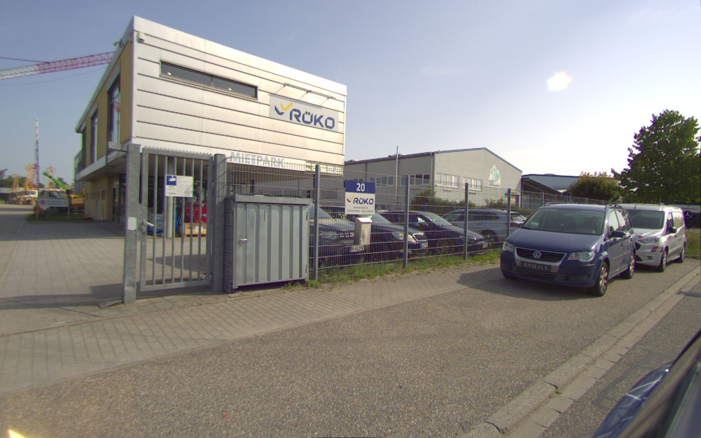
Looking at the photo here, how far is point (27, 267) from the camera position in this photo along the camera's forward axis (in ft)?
25.2

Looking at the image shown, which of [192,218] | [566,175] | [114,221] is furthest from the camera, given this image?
[566,175]

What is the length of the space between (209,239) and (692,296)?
873 centimetres

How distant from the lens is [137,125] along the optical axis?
13.2 m

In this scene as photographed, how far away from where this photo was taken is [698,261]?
37.6 feet

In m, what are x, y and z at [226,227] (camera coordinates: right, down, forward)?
(-1.89, 0.19, 5.74)

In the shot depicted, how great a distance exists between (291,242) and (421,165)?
33.3 meters

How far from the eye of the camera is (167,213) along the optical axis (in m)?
5.27

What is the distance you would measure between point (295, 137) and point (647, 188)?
50.3ft

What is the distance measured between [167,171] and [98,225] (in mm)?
18635

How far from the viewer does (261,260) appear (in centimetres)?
585

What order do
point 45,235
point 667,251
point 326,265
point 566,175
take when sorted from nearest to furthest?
point 326,265 → point 667,251 → point 45,235 → point 566,175

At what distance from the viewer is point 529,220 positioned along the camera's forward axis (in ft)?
26.0

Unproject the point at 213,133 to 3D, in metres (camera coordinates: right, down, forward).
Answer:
(-5.48, -3.25, 15.03)

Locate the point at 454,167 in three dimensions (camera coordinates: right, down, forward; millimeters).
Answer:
(11581, -4861, 38775)

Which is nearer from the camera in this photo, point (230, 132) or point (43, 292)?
point (43, 292)

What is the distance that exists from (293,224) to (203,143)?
1025 cm

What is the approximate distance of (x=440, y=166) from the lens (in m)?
37.2

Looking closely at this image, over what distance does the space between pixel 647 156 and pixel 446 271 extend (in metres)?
12.5

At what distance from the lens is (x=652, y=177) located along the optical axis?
1422 cm

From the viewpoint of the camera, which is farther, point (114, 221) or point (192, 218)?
point (114, 221)

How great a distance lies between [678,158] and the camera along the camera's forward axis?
1391cm

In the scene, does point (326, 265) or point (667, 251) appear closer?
point (326, 265)
